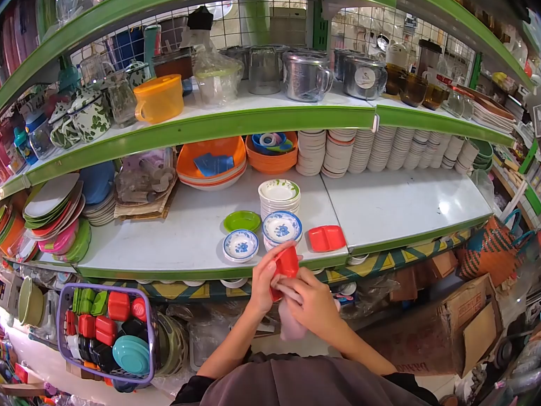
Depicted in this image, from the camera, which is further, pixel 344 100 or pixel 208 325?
pixel 208 325

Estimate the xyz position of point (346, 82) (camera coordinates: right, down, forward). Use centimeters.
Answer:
(15.8, -24.9, 37.5)

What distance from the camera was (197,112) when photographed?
336 millimetres

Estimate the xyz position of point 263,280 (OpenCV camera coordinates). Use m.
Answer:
(-0.011, 0.121, 0.322)

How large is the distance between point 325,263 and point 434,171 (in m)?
0.733

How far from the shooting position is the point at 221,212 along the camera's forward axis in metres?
0.646

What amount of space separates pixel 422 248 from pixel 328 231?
1.543ft

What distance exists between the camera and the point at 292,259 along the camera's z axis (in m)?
0.404

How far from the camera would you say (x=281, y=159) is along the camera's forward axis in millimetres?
681

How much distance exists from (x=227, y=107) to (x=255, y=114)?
0.066m

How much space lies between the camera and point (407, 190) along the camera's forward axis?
27.63 inches

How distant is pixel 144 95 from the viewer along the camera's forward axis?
11.20 inches

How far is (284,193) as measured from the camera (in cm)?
53.6

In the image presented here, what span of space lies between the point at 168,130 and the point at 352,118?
325 mm

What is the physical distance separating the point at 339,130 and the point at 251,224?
388 millimetres

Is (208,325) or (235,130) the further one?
(208,325)

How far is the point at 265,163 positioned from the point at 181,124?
0.380m

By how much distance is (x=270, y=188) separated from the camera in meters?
0.540

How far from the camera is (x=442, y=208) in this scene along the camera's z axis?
2.134 ft

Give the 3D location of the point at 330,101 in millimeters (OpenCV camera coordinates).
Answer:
(113, -189, 362)
